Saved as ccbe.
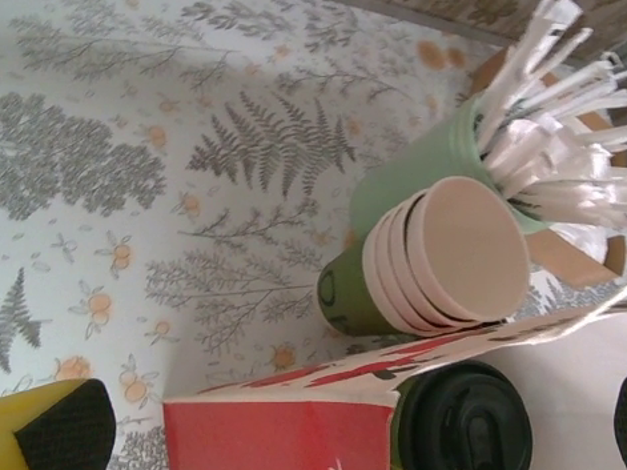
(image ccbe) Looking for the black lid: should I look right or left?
right
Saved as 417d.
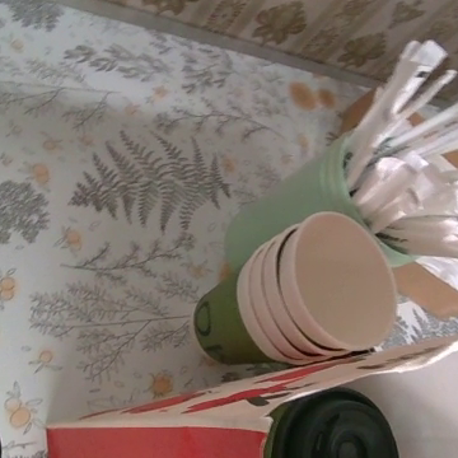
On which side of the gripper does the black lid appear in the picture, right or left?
right
